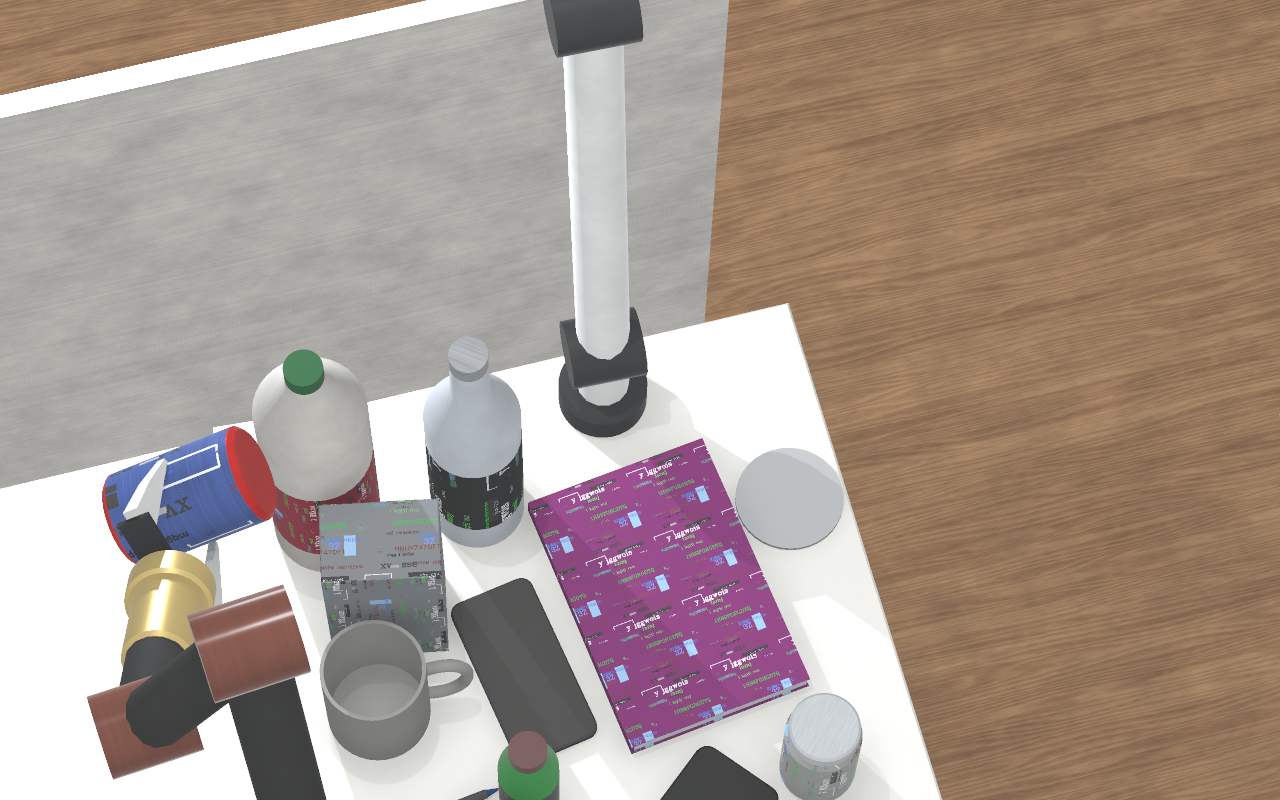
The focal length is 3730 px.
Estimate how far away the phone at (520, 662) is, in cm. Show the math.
Physical size ≈ 14.6 cm
Edges: (488, 591), (560, 750)
Apparent size = √((560 - 488)² + (750 - 591)²) = 175 px
Distance = focal length · physical size / apparent size = 3730 · 14.6 / 175 = 311.2 cm
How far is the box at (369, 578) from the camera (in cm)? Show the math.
Physical size ≈ 9.4 cm
Edges: (321, 581), (444, 574)
Apparent size = √((444 - 321)² + (581 - 574)²) = 123 px
Distance = focal length · physical size / apparent size = 3730 · 9.4 / 123 = 285.1 cm
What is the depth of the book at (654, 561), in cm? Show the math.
Physical size ≈ 22.8 cm
Edges: (616, 470), (721, 719)
Apparent size = √((721 - 616)² + (719 - 470)²) = 270 px
Distance = focal length · physical size / apparent size = 3730 · 22.8 / 270 = 315.0 cm
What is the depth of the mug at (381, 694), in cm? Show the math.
Physical size ≈ 10.9 cm
Edges: (350, 752), (413, 637)
Apparent size = √((413 - 350)² + (752 - 637)²) = 131 px
Distance = focal length · physical size / apparent size = 3730 · 10.9 / 131 = 310.4 cm
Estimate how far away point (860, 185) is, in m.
4.233
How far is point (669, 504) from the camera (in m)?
3.042
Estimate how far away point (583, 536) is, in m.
3.030
